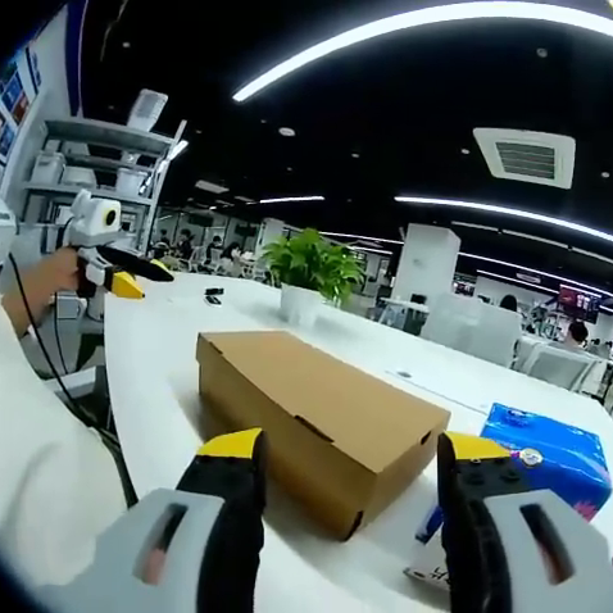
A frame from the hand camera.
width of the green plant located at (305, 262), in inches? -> About 7.0 in.
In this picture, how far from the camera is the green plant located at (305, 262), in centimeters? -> About 85.8 cm.
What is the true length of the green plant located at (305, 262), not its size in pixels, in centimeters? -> About 37.5 cm.
